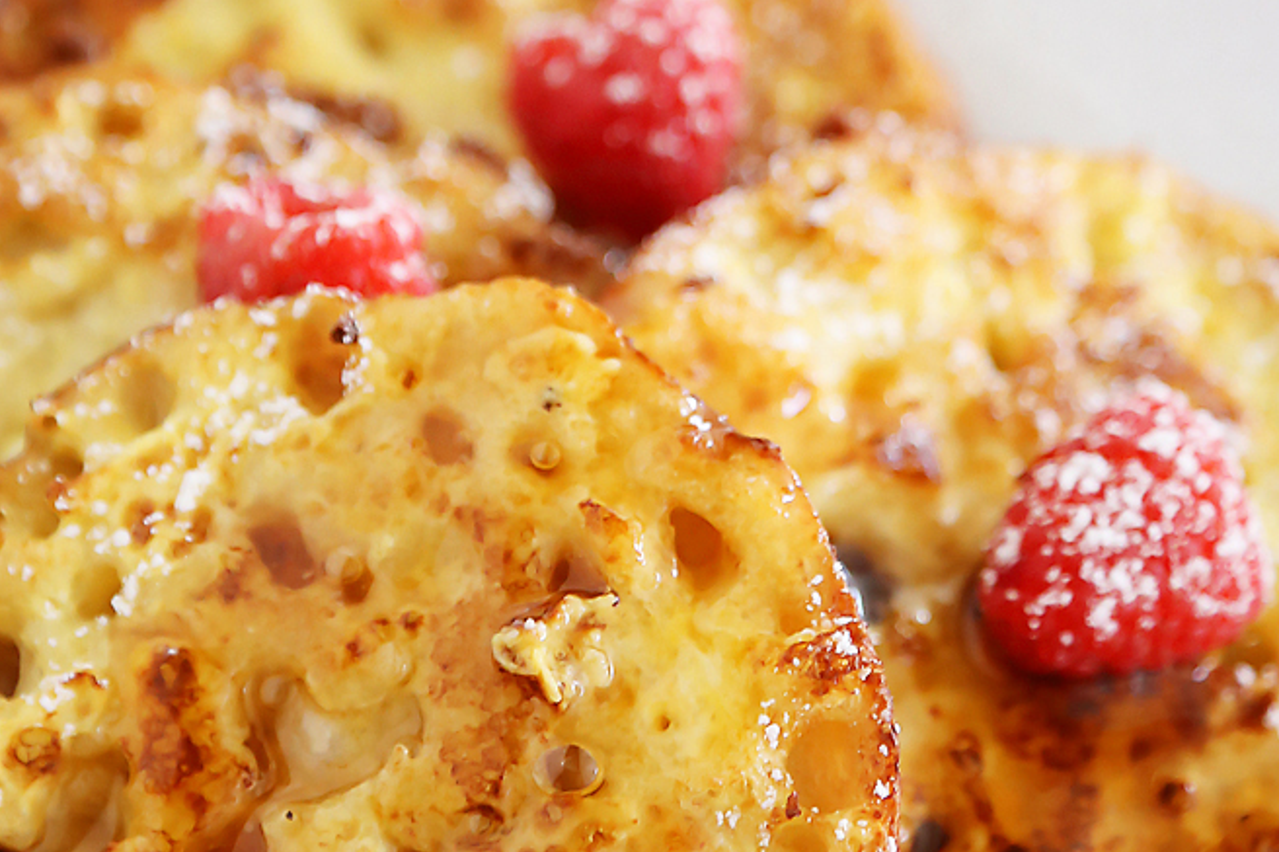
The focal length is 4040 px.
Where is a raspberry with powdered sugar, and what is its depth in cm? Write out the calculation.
Pixel: (1125, 544)
Endpoints: (1012, 661), (1231, 437)
Span in pixels = √((1231 − 1012)² + (661 − 437)²) = 313 px
True span ≈ 2.6 cm
Distance = focal length × true span / span in pixels = 4040 × 2.6 / 313 = 33.6 cm
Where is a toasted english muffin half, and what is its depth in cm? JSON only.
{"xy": [381, 808], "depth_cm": 31.3}
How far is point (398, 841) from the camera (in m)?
0.31
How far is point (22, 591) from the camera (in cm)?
32.5
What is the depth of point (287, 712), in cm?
32.2
